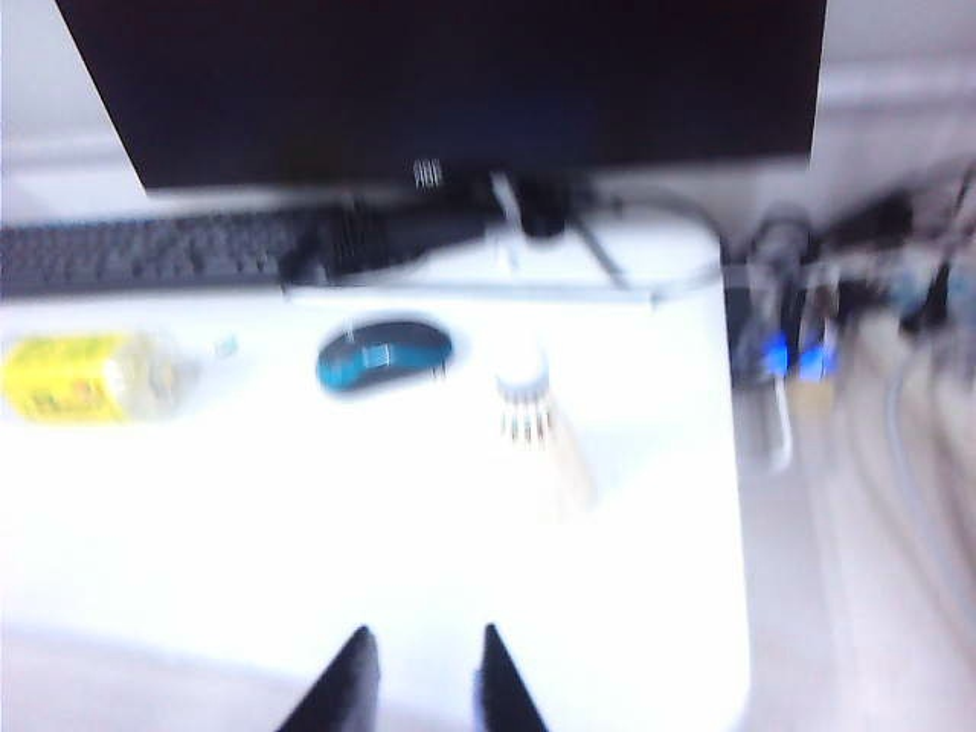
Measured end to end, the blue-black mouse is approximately 9.2 cm.
